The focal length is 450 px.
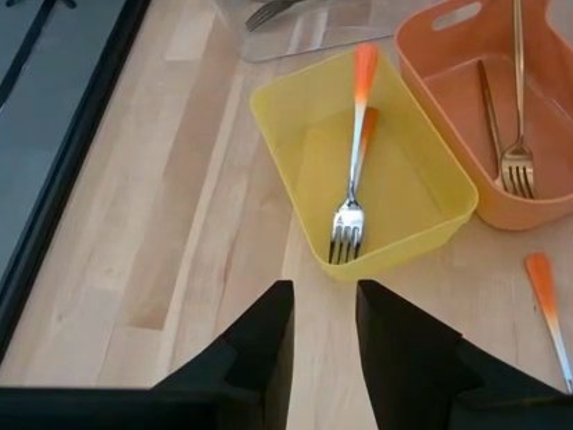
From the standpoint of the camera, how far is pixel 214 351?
6.9 centimetres

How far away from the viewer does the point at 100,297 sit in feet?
1.346

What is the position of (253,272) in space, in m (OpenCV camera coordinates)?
(-0.029, 0.051, 0.396)

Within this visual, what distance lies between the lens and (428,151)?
37.8 centimetres

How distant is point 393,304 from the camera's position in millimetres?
91

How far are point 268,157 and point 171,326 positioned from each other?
0.185m

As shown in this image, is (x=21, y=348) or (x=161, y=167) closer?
(x=21, y=348)

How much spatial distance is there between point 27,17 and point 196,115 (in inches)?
82.51

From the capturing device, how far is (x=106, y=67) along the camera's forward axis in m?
0.530

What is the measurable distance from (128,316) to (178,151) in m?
0.175

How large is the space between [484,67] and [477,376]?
450 mm

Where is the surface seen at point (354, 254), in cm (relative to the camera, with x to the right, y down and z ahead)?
(5.6, 3.3, 37.1)

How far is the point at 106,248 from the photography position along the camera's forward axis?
1.417 ft

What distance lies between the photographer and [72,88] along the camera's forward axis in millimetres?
1794

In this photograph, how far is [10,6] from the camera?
2134 millimetres

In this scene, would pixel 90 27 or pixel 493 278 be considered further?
pixel 90 27

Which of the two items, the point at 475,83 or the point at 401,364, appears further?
the point at 475,83

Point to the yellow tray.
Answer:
[305, 147]

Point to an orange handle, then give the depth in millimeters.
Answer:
(357, 161), 393 millimeters
